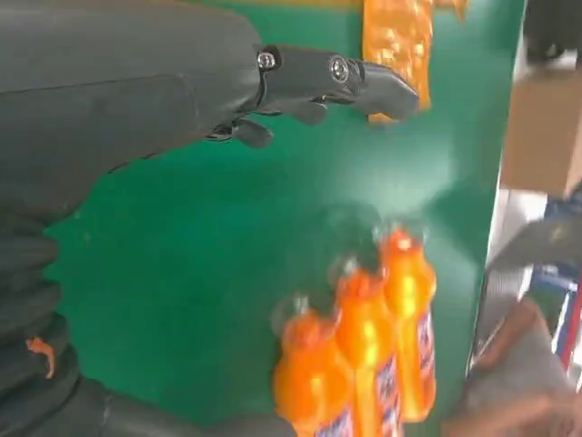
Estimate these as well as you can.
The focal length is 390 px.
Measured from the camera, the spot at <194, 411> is 0.32 m away.
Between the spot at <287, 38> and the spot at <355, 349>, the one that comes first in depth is the spot at <287, 38>.
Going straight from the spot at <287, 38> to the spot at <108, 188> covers 0.17 m.
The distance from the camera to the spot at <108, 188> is 0.24 m.
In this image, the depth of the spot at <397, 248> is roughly 0.42 m.
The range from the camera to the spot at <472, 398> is 0.82 m.
